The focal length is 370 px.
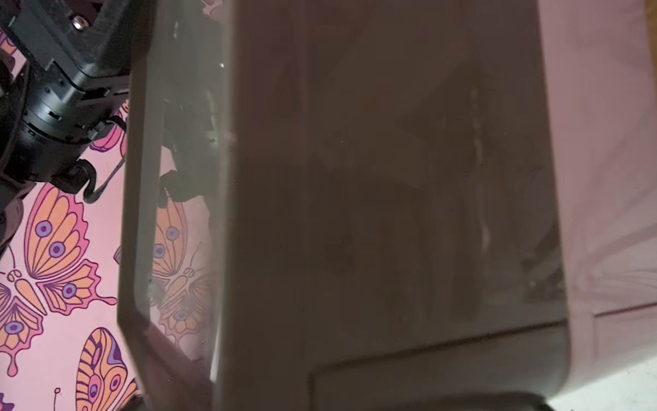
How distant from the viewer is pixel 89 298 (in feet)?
1.880

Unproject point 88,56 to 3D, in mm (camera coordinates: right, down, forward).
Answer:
(-120, -69, 186)

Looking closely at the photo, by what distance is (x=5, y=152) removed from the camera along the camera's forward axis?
228 mm

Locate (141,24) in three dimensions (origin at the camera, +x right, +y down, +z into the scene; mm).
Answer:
(-91, -82, 181)

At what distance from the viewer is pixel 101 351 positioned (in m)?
0.591

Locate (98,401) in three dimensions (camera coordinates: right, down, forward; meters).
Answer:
(-0.373, 0.296, 0.601)

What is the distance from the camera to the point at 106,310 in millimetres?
586

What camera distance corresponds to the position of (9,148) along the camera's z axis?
228mm

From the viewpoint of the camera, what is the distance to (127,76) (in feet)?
0.708

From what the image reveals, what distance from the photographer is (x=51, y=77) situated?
20.8cm

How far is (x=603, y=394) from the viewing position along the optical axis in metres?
0.191

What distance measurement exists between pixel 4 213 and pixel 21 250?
369 millimetres

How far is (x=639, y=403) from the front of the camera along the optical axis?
0.178 m
